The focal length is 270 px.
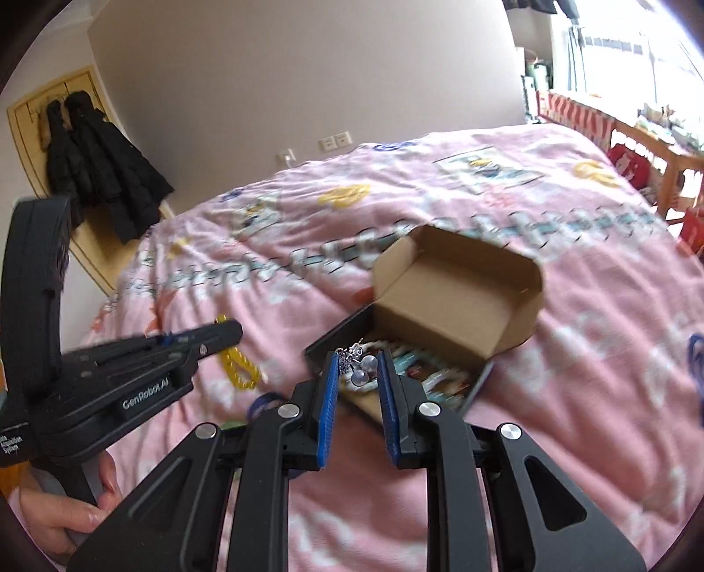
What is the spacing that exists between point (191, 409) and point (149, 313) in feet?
1.135

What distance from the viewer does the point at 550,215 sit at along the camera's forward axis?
327 millimetres

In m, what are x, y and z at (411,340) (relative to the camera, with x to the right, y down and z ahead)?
(0.059, 0.052, 0.276)

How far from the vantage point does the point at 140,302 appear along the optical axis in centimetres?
53.4

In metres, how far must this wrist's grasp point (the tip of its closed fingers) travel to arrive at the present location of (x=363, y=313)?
0.163

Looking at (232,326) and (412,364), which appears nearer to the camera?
(232,326)

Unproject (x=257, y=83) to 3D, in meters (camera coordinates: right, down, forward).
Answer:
(-0.598, -1.266, 1.212)

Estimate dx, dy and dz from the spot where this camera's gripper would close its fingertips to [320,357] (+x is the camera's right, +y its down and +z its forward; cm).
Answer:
(-3.5, 3.0, 13.2)

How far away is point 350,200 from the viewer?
18.47 inches

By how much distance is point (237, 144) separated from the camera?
1.516m

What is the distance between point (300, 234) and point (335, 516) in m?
0.441

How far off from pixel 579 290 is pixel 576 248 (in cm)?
7.9

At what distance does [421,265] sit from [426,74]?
4.824ft

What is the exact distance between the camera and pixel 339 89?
1251mm

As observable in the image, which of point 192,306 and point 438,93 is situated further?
point 438,93

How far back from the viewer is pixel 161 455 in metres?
0.246

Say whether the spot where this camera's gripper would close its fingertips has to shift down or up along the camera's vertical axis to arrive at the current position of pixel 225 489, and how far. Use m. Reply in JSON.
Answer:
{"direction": "down", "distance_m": 0.019}

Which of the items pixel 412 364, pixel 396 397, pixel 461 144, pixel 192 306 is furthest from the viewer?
pixel 461 144

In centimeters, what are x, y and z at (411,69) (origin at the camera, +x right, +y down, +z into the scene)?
(31.5, -124.2, 111.7)

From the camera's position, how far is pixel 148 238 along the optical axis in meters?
0.963

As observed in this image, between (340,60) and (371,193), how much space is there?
130.4cm

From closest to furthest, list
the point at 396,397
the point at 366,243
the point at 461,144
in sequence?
the point at 396,397 < the point at 366,243 < the point at 461,144

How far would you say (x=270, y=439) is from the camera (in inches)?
2.51

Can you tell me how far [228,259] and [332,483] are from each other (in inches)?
18.72

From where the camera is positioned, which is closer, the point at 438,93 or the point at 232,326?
the point at 232,326

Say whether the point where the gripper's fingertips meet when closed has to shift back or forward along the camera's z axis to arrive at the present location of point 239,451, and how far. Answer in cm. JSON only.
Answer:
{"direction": "back", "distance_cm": 6.7}

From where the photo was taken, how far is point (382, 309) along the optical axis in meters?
0.292
